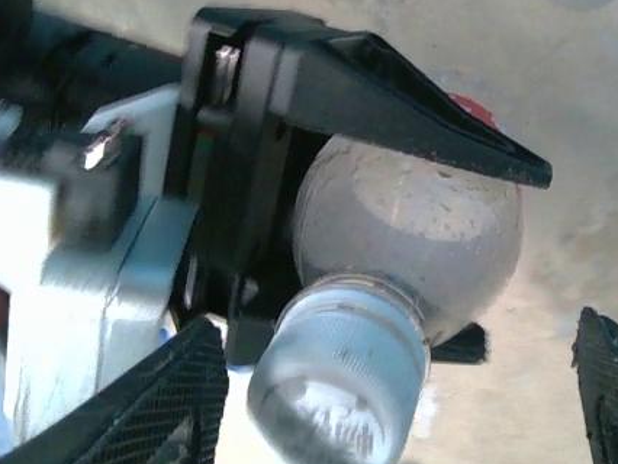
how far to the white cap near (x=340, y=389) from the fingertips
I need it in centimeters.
1.2
